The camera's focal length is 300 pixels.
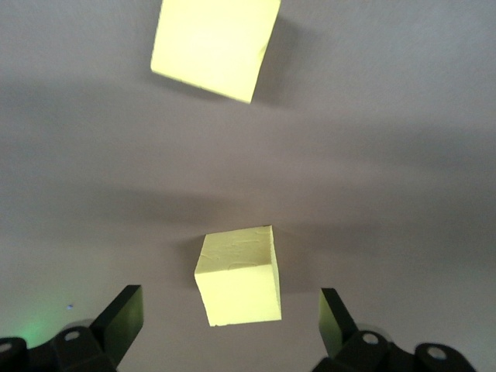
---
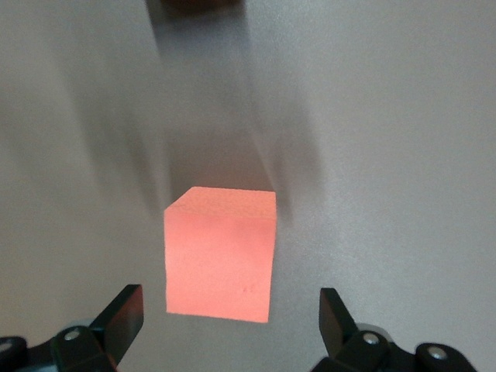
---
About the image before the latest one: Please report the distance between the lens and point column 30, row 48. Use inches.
9.0
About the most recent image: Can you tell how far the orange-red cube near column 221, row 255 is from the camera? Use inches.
6.4
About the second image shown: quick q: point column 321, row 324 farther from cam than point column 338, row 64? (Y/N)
N.
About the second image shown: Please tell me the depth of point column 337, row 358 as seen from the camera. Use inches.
3.5
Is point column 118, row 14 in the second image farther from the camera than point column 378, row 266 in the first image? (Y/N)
N.
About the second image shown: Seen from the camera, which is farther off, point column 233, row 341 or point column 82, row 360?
point column 233, row 341
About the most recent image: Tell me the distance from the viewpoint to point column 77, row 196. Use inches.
8.9
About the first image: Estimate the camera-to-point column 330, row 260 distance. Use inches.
11.8
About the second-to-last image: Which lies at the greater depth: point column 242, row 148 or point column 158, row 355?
point column 158, row 355
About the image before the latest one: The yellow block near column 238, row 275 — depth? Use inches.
9.4
